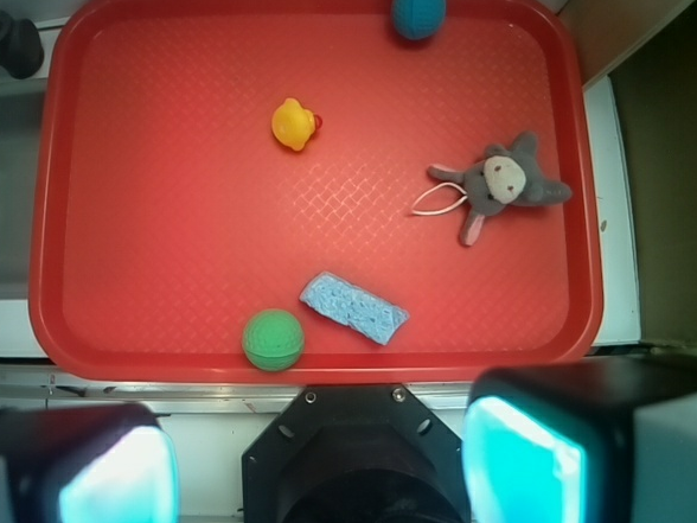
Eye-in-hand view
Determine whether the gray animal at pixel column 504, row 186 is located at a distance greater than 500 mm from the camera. no
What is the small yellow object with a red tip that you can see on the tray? It looks like a small toy rubber duck.
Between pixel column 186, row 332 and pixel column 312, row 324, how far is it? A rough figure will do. The estimated distance from pixel column 186, row 332 to pixel column 312, row 324 is 92 mm.
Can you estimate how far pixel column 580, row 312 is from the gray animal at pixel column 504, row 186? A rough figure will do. Taking depth into account, the gray animal at pixel column 504, row 186 and pixel column 580, row 312 are 113 mm apart.
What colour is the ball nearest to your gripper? Green.
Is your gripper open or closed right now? My gripper is open, with its two fingers wide apart.
